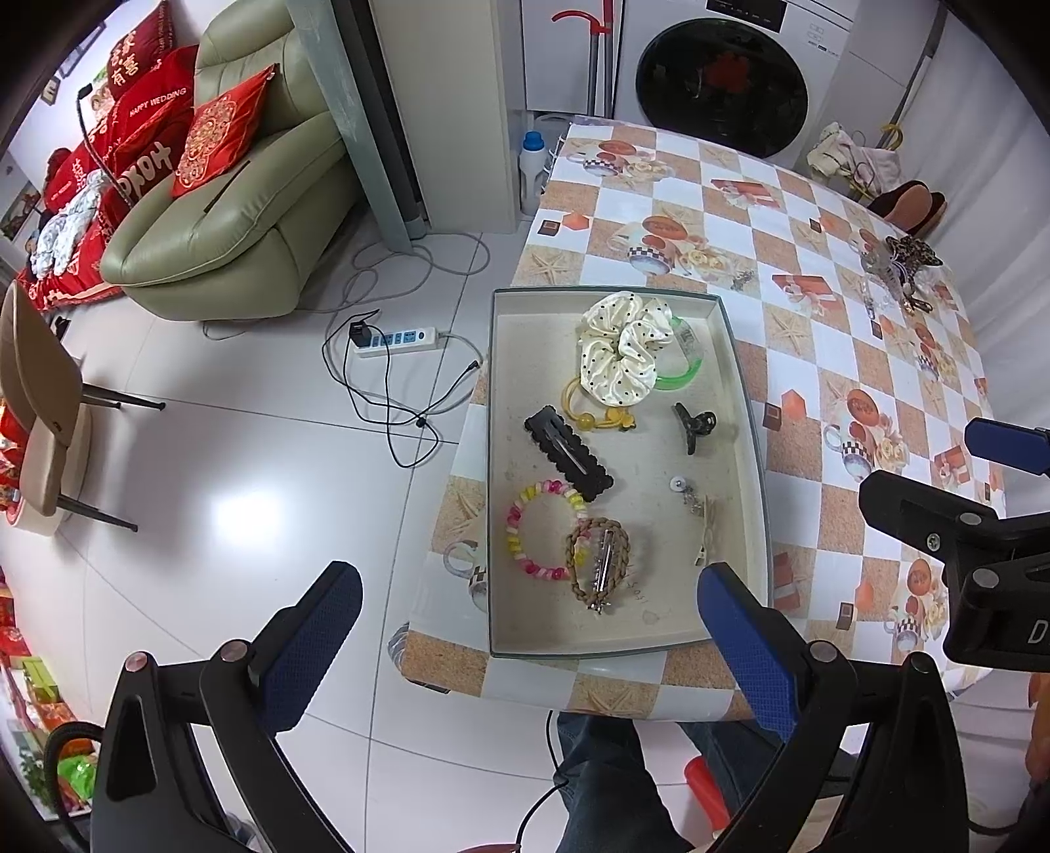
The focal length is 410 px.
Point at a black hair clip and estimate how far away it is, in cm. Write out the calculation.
Location: (548, 430)
Endpoints: (535, 414), (601, 493)
Apparent size = √((601 - 535)² + (493 - 414)²) = 103 px
Actual size ≈ 7.9 cm
Depth = focal length · actual size / apparent size = 410 · 7.9 / 103 = 31.4 cm
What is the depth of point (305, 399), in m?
0.98
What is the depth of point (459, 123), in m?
0.74
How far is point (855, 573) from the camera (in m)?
0.28
